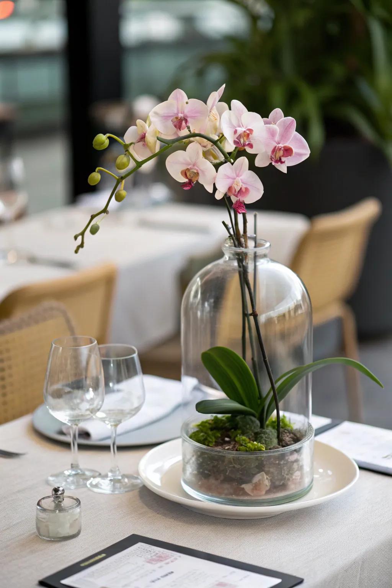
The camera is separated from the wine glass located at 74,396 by 170.4 cm.
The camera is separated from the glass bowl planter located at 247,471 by 164.0 cm.
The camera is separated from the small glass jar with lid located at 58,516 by 157.3 cm.
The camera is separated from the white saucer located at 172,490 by 170.1 cm.
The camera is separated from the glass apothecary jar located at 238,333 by 179.8 cm.
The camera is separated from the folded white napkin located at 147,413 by 197.9 cm.
